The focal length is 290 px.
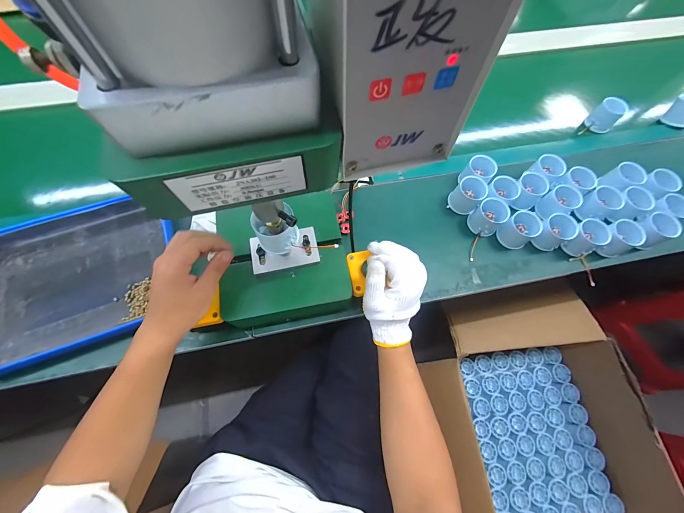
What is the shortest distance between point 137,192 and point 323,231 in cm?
31.5

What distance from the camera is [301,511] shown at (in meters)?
0.40

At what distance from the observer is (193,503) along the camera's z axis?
437 millimetres

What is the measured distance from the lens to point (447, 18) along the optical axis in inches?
5.08

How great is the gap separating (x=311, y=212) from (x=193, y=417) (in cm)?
102.0

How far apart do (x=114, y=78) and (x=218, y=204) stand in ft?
0.25

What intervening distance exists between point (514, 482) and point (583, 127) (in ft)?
3.12

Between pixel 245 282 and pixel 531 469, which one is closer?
pixel 245 282

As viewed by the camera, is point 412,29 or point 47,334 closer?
point 412,29

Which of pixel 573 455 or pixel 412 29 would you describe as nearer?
pixel 412 29

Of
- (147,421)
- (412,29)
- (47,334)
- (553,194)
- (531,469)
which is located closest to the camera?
(412,29)

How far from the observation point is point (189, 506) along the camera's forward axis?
436 mm

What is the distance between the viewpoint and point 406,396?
0.41 meters

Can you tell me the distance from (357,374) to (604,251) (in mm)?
512

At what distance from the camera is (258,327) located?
46.7 centimetres

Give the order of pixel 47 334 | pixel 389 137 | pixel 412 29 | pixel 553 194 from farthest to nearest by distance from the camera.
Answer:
pixel 553 194 > pixel 47 334 > pixel 389 137 > pixel 412 29

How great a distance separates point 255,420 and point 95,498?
0.852 ft

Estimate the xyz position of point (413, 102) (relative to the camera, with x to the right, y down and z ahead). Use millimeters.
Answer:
(42, -90, 167)

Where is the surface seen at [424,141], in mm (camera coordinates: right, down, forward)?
(57, -80, 200)

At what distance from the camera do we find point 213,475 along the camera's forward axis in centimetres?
46.2

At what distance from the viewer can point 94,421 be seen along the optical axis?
328 millimetres

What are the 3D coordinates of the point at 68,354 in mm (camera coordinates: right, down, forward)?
(-406, 146, 427)

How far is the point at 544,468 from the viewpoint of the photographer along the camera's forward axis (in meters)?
0.83
